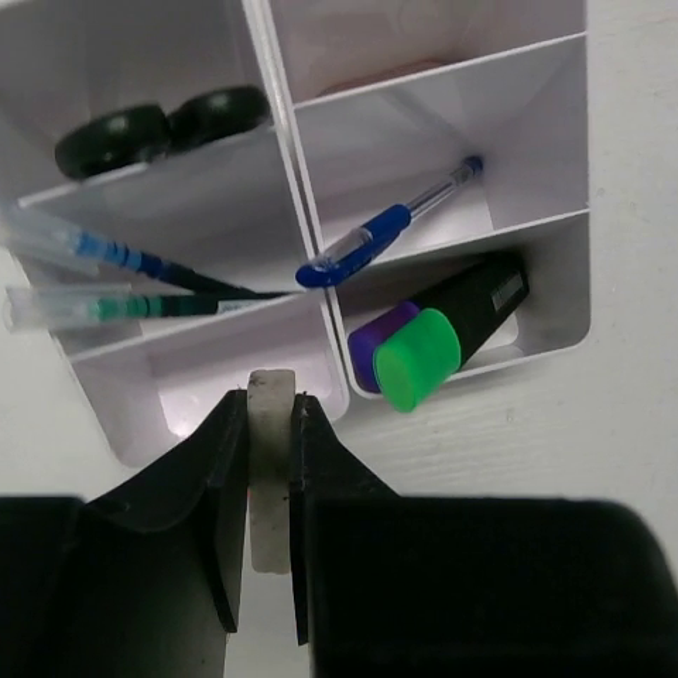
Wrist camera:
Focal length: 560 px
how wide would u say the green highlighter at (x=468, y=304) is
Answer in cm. Approximately 3.1 centimeters
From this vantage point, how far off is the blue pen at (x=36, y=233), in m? Approximately 0.178 meters
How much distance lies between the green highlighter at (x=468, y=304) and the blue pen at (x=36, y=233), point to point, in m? Approximately 0.157 meters
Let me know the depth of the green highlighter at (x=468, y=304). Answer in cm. Approximately 21.5 centimeters
